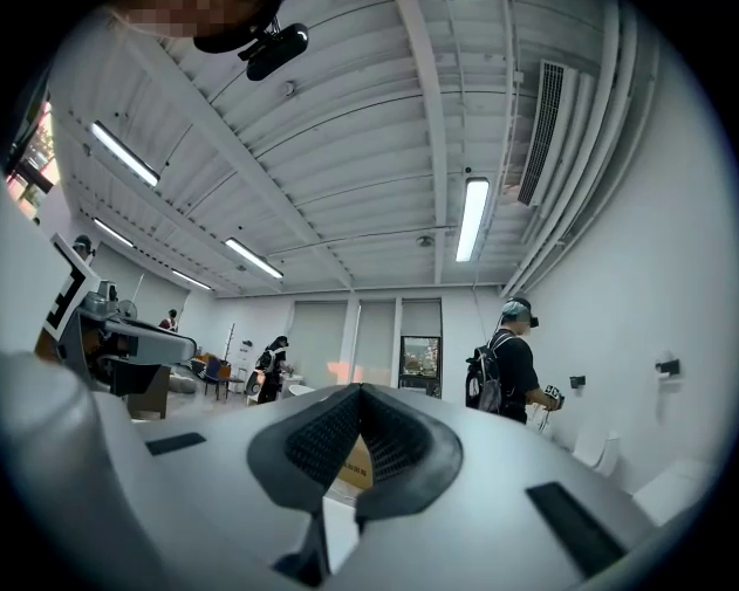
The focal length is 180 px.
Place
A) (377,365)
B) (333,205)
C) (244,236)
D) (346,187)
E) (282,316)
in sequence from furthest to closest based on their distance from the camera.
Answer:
(282,316)
(377,365)
(244,236)
(333,205)
(346,187)

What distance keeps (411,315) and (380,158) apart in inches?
103.22

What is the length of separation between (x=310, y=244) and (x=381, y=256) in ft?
3.55

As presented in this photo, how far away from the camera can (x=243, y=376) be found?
3.46 meters

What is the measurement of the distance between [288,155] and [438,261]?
86.75 inches

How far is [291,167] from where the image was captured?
4.769 ft

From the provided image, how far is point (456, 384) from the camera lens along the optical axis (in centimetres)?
249.8

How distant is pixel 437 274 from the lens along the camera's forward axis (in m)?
2.70

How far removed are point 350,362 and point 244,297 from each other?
147.04 inches

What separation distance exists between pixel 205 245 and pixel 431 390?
460.1 centimetres

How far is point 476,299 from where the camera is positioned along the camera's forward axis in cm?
291.5

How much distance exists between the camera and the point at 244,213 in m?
1.99

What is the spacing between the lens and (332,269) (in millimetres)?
2873

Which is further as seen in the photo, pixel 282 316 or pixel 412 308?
pixel 282 316

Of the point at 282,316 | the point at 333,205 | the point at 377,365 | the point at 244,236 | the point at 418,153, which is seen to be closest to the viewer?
the point at 418,153

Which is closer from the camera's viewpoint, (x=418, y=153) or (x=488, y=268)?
(x=418, y=153)

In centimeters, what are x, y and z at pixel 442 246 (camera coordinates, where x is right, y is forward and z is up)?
(90.2, 207.8, 61.2)

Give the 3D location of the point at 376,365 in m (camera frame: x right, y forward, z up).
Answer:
(0.130, 3.064, -1.270)

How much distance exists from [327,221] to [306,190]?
505 mm

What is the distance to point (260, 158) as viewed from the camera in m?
1.32

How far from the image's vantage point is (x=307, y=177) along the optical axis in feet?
5.11

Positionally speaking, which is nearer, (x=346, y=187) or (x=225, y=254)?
(x=346, y=187)

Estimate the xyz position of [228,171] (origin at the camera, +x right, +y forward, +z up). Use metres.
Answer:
(-1.533, 1.393, 1.378)
